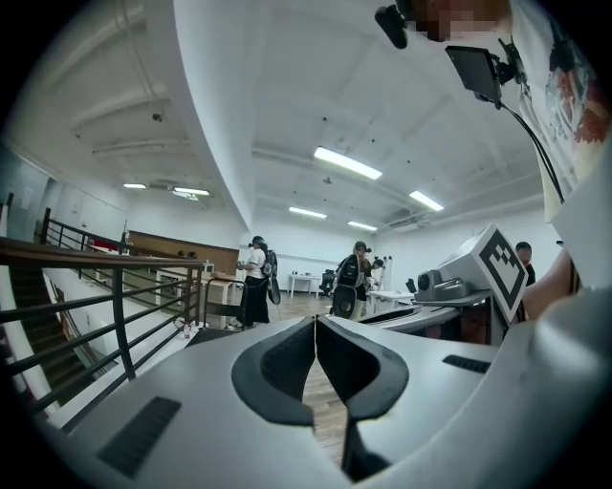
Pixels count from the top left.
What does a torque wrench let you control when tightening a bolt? The torque applied to it
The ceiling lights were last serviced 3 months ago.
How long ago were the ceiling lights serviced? They were serviced 3 months ago.
What's the depth to the spot at pixel (240, 207)? Answer in a sentence. Measured from the camera, the spot at pixel (240, 207) is 9.9 feet away.
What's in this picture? A fisheye view past black gripper fingers shows a white room with a dark railing and stairs on the left, people wearing backpacks, tables, and ceiling strip lights.
Report the depth value at the spot at pixel (251, 295). Answer in a sentence. From the look of it, the spot at pixel (251, 295) is 6.7 feet from the camera.
Can you tell if the point at (212, 332) is closer to the camera than the spot at pixel (231, 191)? True or false? true
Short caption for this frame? Gripper view of a busy white workspace
Please determine how far apart the spot at pixel (250, 144) and the point at (212, 332) are. Answer in a sentence. A straight line from the spot at pixel (250, 144) to the point at (212, 332) would be 10.7 feet long.
